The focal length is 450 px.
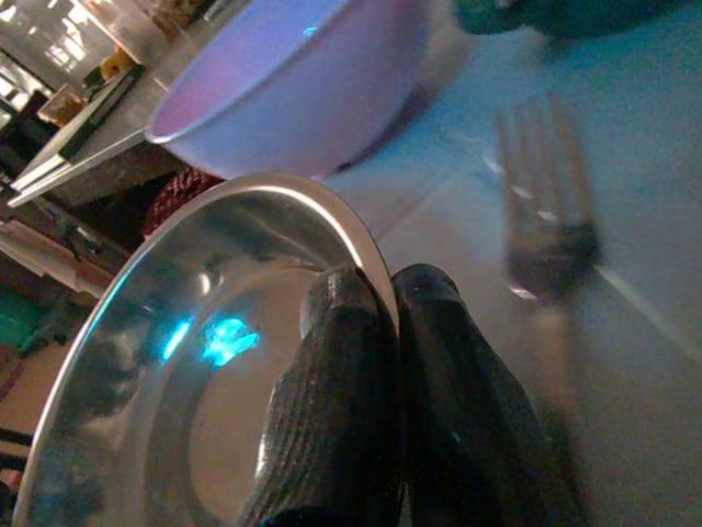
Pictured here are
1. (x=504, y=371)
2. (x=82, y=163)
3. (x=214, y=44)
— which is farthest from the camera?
(x=82, y=163)

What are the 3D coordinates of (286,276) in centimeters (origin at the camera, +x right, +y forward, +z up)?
(-2.2, 15.2, -0.5)

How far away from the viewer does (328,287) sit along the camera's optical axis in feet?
0.272

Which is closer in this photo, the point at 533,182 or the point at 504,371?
the point at 504,371

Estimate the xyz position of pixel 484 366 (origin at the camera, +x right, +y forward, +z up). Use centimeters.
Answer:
(2.0, 6.6, -1.6)

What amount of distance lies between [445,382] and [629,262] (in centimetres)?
6.0

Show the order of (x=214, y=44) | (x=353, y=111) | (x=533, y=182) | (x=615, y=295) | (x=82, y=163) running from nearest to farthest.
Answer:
(x=615, y=295)
(x=533, y=182)
(x=353, y=111)
(x=214, y=44)
(x=82, y=163)

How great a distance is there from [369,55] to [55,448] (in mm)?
176

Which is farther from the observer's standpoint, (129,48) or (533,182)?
(129,48)

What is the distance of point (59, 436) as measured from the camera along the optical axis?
0.161m

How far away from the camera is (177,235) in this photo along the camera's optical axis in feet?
0.530

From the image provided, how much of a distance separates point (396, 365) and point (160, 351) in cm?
13.1

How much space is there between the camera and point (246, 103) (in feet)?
0.434

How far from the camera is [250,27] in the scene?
0.235 metres

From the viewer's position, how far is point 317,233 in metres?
0.130

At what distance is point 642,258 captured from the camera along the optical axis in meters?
0.094

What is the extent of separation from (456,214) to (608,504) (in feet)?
0.256

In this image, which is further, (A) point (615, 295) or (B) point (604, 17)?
(B) point (604, 17)

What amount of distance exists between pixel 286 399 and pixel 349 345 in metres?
0.012

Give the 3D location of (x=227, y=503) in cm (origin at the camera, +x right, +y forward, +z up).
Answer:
(-3.7, 13.1, -7.2)

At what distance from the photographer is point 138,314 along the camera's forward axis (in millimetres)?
173

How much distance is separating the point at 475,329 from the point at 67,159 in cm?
101.1

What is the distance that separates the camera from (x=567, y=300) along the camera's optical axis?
3.85 inches
